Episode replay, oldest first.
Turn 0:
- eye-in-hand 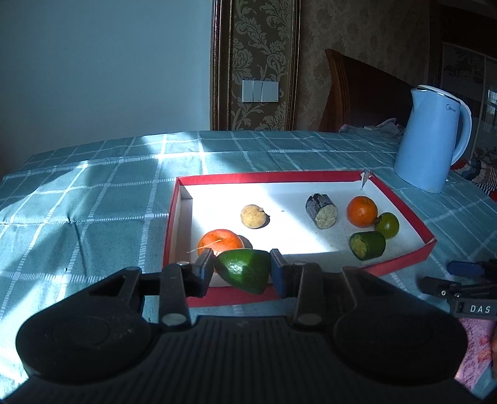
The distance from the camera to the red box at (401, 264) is 20 centimetres.
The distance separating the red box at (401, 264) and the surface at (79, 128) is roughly 95 centimetres.
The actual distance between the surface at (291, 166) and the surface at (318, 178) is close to 11 centimetres.
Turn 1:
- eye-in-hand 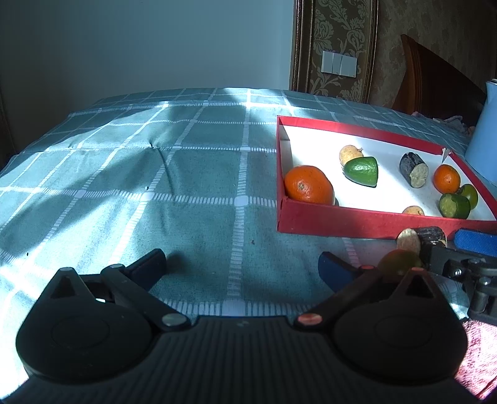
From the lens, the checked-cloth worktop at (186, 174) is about 24 centimetres away.
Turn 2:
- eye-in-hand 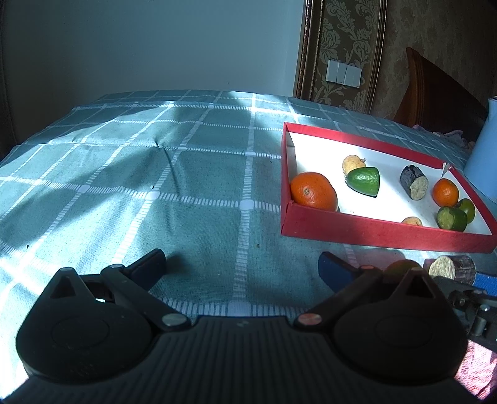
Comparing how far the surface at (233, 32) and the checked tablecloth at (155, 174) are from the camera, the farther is the surface at (233, 32).
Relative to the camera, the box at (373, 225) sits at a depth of 16 centimetres.
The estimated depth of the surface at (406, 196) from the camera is 25 centimetres.
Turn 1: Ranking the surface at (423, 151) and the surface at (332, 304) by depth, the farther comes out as the surface at (423, 151).
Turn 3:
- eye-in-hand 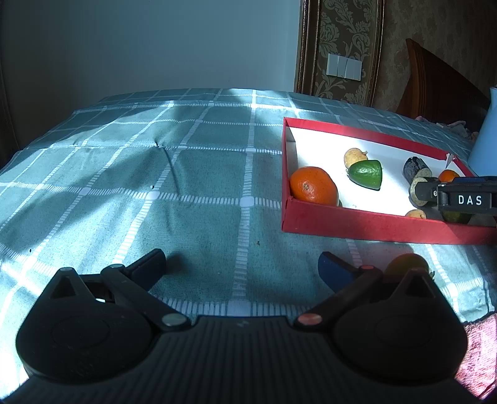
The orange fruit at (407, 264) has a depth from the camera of 12 centimetres.
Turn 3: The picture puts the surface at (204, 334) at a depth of 5 centimetres.
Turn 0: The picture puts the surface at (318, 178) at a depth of 35 centimetres.
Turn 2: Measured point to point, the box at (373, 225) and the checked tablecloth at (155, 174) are 22 centimetres apart.
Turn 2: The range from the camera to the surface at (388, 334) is 4 centimetres.
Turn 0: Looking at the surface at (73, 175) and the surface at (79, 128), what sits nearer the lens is the surface at (73, 175).
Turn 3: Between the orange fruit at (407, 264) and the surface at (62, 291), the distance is 19 centimetres.
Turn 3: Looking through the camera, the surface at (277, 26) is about 66 centimetres away.
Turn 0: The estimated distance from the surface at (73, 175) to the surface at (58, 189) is 6 centimetres.
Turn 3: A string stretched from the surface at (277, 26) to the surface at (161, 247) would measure 84 centimetres.
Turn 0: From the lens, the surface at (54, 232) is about 24 centimetres away.
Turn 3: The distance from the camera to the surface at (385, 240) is 17 centimetres.
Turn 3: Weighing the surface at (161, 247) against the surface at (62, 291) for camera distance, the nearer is the surface at (62, 291).
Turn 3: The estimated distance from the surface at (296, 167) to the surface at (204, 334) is 23 centimetres.
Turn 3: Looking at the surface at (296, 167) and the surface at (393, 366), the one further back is the surface at (296, 167).
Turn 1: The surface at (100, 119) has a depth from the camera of 41 centimetres.
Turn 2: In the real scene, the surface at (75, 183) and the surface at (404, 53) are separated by 136 centimetres, point to point.
